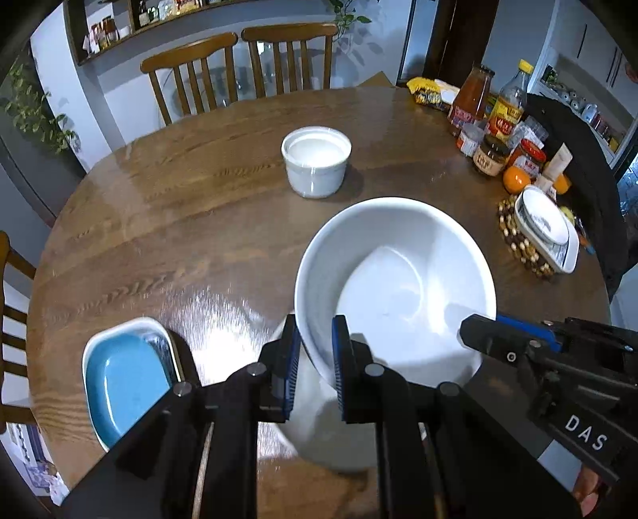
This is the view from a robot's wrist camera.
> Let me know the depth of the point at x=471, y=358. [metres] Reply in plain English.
Estimated at 0.109 metres.
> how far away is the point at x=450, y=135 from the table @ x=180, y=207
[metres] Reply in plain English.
About 0.535 metres.
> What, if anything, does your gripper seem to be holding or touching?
Possibly the large white bowl
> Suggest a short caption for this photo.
Robot gripper over a dining table
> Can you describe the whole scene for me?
A round wooden table holds white bowls and a blue dish set in a white one, with condiment bottles and jars grouped at one side. Wooden chairs stand around it, and there are shelves and some greenery in the background. Black gripper parts reach in from the bottom of the view.
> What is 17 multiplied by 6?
102
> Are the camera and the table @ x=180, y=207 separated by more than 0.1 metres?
yes
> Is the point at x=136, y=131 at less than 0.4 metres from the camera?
no
